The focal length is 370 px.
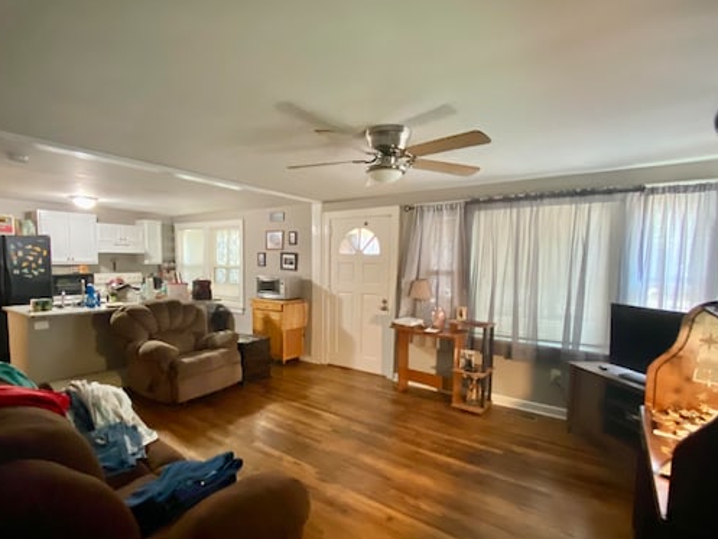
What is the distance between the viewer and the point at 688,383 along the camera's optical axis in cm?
197

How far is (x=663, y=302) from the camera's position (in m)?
3.14

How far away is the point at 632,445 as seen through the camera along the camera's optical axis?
8.65 feet

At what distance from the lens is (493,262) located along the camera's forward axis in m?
3.83

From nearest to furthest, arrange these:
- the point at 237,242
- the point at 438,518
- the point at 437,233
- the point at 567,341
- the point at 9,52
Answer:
the point at 9,52
the point at 438,518
the point at 567,341
the point at 437,233
the point at 237,242

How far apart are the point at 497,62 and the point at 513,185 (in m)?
2.40

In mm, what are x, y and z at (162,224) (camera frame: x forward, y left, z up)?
(6850, 3766, 838)

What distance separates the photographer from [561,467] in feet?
8.84

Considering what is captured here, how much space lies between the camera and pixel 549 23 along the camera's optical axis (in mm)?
1404

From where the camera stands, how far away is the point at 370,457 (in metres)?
2.68

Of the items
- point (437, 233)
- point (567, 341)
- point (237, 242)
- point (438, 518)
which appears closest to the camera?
point (438, 518)

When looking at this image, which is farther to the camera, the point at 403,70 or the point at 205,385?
the point at 205,385

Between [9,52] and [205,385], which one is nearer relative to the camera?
[9,52]

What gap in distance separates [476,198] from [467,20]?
2.71m

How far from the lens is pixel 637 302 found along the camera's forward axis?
10.6ft

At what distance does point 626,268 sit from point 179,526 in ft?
11.8

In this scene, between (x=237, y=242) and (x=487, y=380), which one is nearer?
(x=487, y=380)

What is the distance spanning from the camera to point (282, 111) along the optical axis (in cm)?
208

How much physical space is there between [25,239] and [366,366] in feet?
15.4

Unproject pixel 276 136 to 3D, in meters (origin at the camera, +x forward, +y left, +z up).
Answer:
(2.48, 0.56, 0.87)

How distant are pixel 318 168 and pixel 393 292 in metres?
1.83

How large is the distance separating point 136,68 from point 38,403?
1.42 meters

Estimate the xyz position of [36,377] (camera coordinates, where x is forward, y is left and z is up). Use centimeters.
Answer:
(324, 309, -104)
